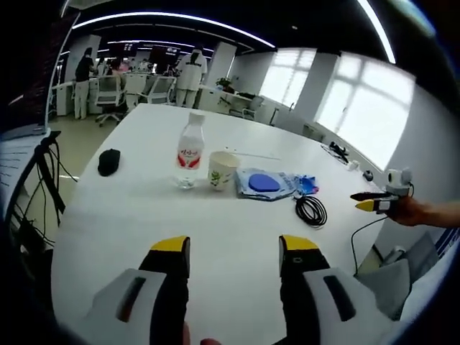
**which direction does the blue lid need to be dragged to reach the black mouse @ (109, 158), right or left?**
Left.

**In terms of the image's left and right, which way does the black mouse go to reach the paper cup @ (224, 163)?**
Right.

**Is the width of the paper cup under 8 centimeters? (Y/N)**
Y.

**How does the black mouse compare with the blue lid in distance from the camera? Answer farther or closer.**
Closer.

